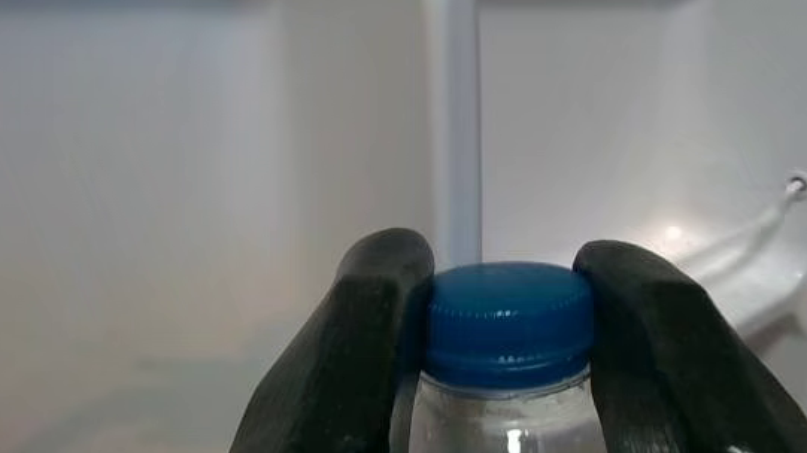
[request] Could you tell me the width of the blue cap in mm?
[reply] 24 mm
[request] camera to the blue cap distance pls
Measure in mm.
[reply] 85 mm
